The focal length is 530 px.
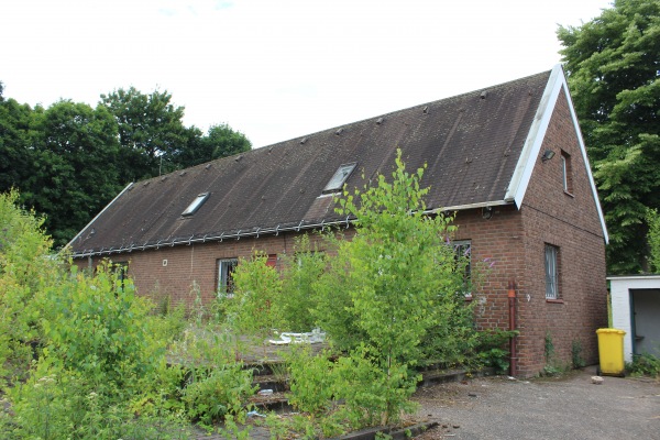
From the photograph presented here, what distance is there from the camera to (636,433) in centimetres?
639

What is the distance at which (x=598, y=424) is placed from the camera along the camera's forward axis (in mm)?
6770

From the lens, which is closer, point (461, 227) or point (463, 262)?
point (463, 262)

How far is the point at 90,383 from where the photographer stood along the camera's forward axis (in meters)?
3.83

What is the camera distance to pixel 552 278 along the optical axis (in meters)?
12.2

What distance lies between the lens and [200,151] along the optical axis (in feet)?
129

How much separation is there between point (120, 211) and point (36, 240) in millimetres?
17017

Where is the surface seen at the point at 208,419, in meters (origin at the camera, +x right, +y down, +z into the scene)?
(-1.22, 2.00, 5.28)

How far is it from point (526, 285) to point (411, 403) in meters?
6.04

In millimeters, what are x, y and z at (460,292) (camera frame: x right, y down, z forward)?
(2445, 1351, 9867)

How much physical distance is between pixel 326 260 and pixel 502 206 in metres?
3.92

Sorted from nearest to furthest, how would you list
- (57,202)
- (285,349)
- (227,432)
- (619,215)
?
(227,432)
(285,349)
(619,215)
(57,202)

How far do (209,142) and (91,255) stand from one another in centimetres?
1964

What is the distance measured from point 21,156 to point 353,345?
2762cm

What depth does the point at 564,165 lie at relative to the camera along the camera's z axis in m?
13.6

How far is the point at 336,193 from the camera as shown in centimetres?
1440

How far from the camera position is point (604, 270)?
14875mm

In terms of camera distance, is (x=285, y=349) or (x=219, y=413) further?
(x=285, y=349)

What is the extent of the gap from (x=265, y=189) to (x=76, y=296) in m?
13.5

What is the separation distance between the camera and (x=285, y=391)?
6.94 meters

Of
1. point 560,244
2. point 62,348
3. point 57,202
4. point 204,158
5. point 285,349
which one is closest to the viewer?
point 62,348

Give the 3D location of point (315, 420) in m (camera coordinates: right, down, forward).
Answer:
(-0.15, 1.99, 5.22)

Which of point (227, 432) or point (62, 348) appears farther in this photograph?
point (227, 432)
